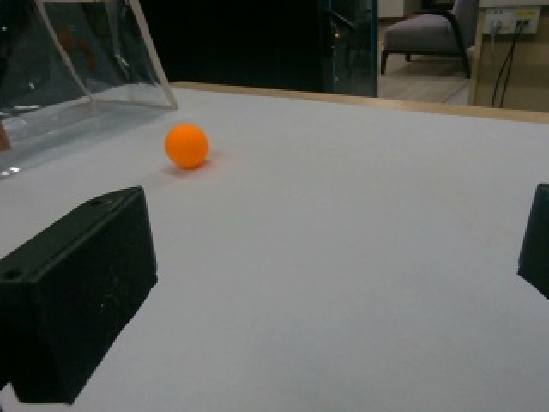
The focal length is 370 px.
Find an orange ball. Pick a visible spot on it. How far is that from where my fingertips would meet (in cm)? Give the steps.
Where the fingertips would meet: at (339, 227), depth ≈ 11.2 cm
Orange ball: at (186, 141), depth ≈ 34.1 cm
Ahead = object depth - fingertip depth = 34.1 - 11.2 = 22.9 cm
Right of the fingertips ≈ -12.2 cm
Down from the fingertips ≈ -6.5 cm
Distance = √(ahead² + right² + down²) = √(22.9² + (-12.2)² + (-6.5)²) = 26.7 cm
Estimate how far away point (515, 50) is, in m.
1.345
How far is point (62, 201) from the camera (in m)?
0.325
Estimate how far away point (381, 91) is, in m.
3.024
